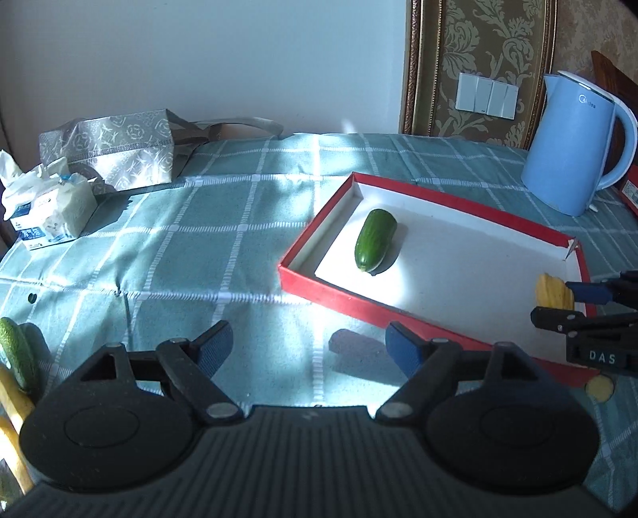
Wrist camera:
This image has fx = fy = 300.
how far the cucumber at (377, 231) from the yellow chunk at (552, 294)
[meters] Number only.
0.177

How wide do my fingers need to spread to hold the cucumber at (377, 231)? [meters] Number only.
0.032

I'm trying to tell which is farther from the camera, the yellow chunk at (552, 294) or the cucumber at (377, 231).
cucumber

